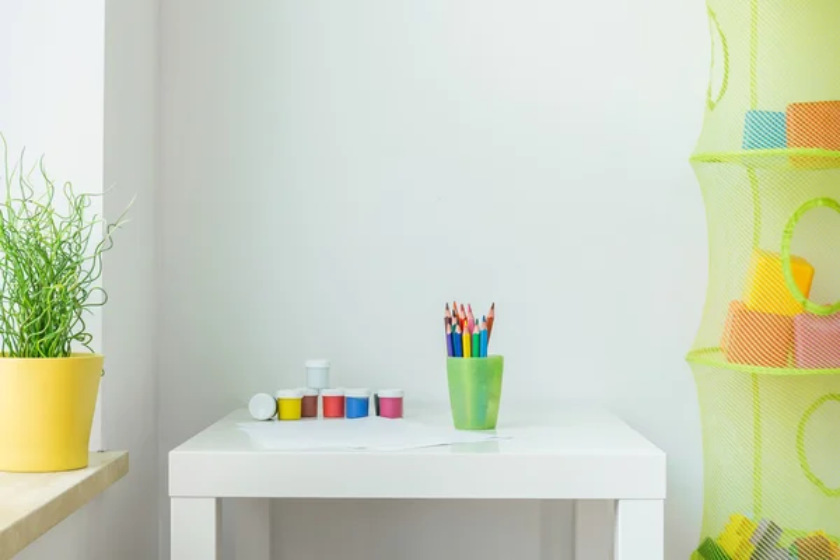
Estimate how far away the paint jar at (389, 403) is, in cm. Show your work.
Edges: (390, 388), (390, 418)
Physical span parallel to the image plane: about 4.3 cm
Span in the image = 418 - 388 = 30 px
Focal length: about 1060 px
Distance from the camera = focal length * physical span / span in the image = 1060 * 4.3 / 30 = 151.9 cm
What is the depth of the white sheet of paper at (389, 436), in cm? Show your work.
Edges: (246, 433), (500, 434)
Physical span parallel to the image plane: about 32.8 cm
Span in the image = sqrt((500 - 246)^2 + (434 - 433)^2) = 254 px
Distance from the camera = focal length * physical span / span in the image = 1060 * 32.8 / 254 = 136.9 cm
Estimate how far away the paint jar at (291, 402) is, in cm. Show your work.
Edges: (289, 389), (289, 420)
Physical span parallel to the image plane: about 4.5 cm
Span in the image = 420 - 389 = 31 px
Distance from the camera = focal length * physical span / span in the image = 1060 * 4.5 / 31 = 153.9 cm
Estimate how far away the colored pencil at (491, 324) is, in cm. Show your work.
Edges: (492, 303), (488, 340)
Physical span parallel to the image plane: about 5.0 cm
Span in the image = sqrt((492 - 488)^2 + (340 - 303)^2) = 37 px
Distance from the camera = focal length * physical span / span in the image = 1060 * 5.0 / 37 = 143.2 cm
